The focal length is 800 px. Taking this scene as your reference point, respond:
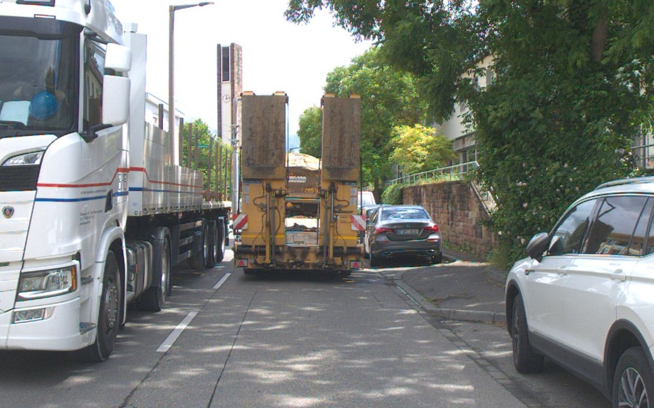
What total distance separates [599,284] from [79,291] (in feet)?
13.9

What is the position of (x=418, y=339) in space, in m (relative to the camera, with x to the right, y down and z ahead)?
(1.05, 1.49, 9.30)

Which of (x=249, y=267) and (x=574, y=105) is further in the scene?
(x=249, y=267)

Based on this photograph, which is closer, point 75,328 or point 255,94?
point 75,328

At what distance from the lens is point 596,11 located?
1219cm

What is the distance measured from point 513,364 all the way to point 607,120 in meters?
5.53

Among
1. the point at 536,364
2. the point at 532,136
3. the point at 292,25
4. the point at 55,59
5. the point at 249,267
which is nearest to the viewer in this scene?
the point at 536,364

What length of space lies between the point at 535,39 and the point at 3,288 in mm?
9366

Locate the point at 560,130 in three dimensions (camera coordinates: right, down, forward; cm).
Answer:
(379, -113, 1307)

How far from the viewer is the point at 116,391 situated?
6595mm

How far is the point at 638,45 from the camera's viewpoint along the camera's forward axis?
35.9 ft

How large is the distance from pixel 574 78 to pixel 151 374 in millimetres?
8786

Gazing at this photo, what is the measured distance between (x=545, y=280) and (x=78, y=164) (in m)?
4.02

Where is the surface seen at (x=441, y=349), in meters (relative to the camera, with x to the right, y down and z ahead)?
(1.23, 1.49, 8.66)

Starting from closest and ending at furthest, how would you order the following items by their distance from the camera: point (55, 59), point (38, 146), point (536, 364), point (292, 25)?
point (38, 146)
point (536, 364)
point (55, 59)
point (292, 25)

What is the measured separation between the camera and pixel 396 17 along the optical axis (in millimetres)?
14985

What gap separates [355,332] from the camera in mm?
9729

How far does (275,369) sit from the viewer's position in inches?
293

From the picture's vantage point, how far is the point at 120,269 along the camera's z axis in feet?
26.4

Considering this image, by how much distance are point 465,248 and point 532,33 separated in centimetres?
946

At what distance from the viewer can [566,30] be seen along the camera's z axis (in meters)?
15.1

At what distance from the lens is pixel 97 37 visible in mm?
7168

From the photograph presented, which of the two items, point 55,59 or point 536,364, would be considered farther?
point 55,59
